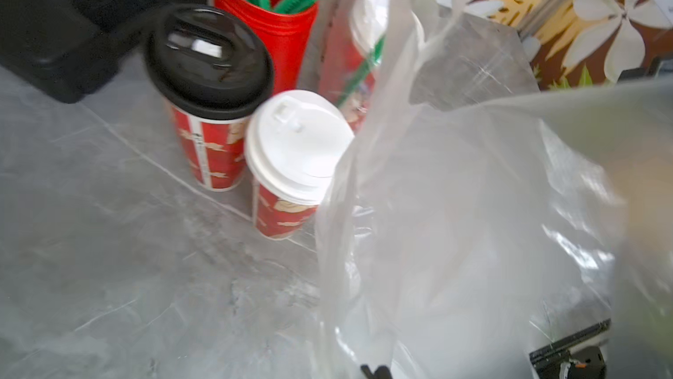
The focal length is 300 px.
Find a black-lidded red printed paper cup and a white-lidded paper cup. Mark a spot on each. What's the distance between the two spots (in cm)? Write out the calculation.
Black-lidded red printed paper cup: at (208, 57), depth ~ 21.3 cm
White-lidded paper cup: at (295, 137), depth ~ 22.3 cm
Offset across the image ~ 7.9 cm
Depth offset = 22.3 - 21.3 = 1.0 cm
Straight-line distance = sqrt(offset across the image**2 + depth offset**2) = sqrt(7.9**2 + 1.0**2) = 8.0 cm
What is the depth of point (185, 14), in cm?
21.3
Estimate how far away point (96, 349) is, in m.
0.275
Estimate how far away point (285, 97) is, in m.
0.228
